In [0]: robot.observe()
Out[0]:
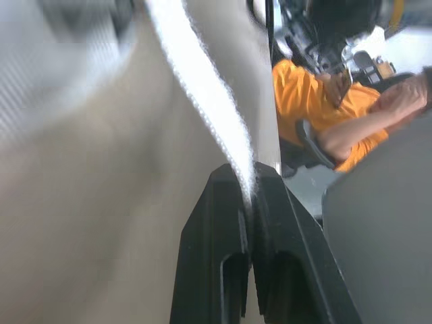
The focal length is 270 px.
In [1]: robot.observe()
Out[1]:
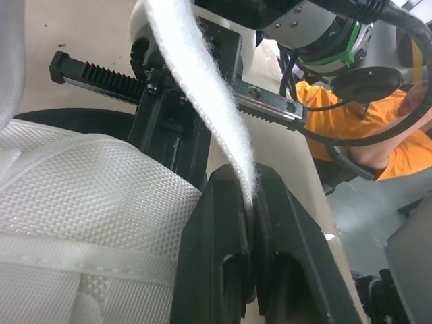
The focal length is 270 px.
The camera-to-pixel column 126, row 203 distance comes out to 3.0 inches.
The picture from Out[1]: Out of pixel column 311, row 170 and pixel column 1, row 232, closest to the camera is pixel column 1, row 232.
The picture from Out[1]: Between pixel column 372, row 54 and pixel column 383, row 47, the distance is 0.4 inches.
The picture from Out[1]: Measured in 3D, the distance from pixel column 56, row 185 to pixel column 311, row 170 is 9.6 inches.
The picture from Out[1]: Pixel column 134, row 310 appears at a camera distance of 2.6 inches.
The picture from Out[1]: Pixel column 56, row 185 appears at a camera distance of 2.8 inches.
